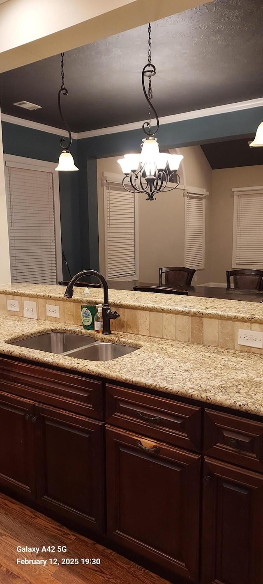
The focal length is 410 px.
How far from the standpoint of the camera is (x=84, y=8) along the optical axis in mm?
1983

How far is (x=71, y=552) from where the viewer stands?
6.15 ft

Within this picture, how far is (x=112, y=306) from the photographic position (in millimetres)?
2344

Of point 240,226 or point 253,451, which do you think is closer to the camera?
point 253,451

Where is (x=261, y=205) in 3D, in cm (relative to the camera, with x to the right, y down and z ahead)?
(260, -174, 824)

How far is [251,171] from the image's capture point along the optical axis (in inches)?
321

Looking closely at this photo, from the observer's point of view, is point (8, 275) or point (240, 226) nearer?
point (8, 275)

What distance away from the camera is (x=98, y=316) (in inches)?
90.5

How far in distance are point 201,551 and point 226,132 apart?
4132mm

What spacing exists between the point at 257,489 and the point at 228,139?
4.12 meters

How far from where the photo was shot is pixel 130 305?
2264 millimetres

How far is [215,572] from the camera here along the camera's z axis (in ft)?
4.86

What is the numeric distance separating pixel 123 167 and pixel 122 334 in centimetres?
220

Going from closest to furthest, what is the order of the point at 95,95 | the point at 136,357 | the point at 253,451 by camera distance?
1. the point at 253,451
2. the point at 136,357
3. the point at 95,95

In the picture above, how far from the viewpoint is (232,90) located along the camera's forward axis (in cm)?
396

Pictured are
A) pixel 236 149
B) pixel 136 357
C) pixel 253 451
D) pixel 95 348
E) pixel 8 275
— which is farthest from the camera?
pixel 236 149

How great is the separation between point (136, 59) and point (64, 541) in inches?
133

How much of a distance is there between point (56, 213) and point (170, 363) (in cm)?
407

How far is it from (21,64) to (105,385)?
6.71ft

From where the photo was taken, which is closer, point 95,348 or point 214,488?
point 214,488

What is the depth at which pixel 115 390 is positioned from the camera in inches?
65.4

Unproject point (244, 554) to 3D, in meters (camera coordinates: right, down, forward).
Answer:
(0.38, 0.89, 1.40)

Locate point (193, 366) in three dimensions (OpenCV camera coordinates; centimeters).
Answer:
(26, 31, 172)
